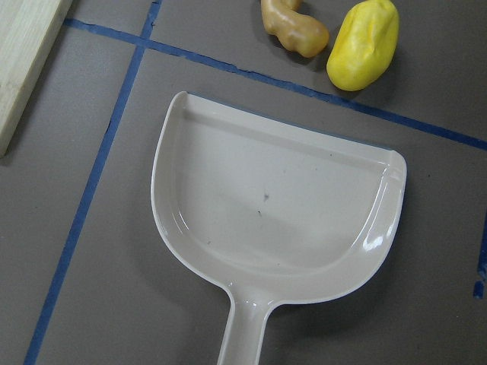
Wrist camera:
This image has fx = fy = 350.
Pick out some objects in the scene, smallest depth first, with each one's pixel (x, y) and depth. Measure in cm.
yellow toy potato: [366, 43]; 33.9 cm
white plastic dustpan: [272, 214]; 35.0 cm
light wooden board: [29, 29]; 35.2 cm
light brown toy cashew: [303, 34]; 35.9 cm

